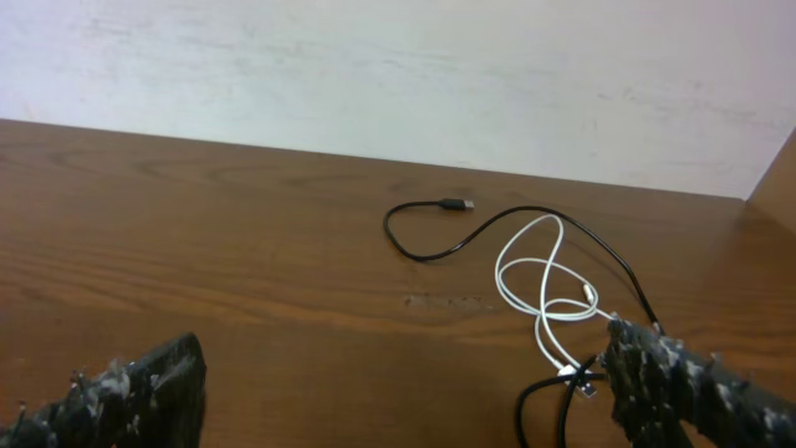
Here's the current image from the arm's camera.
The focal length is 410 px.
- the plug seen at (587, 390) lateral position vs fingertips: 0.140m to the right.
- remaining stroke from the jaw tips to the plug seen at (587, 390): 0.145m.
